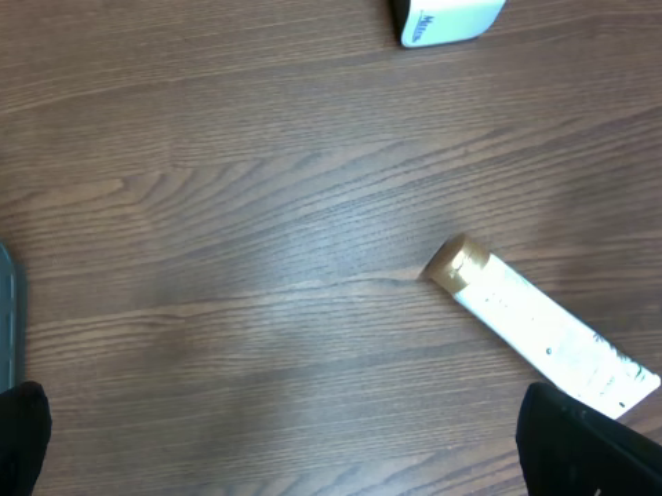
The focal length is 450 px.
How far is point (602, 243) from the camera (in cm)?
41.4
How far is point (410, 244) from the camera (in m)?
0.41
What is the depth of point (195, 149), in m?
0.42
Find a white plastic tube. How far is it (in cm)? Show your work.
Position in the image: (596, 374)
Edges: (521, 355), (558, 306)
Size in pixels = √((558 − 521)² + (355 − 306)²) = 61 px
True size ≈ 4.9 cm
Depth = focal length × true size / size in pixels = 450 × 4.9 / 61 = 36.1 cm
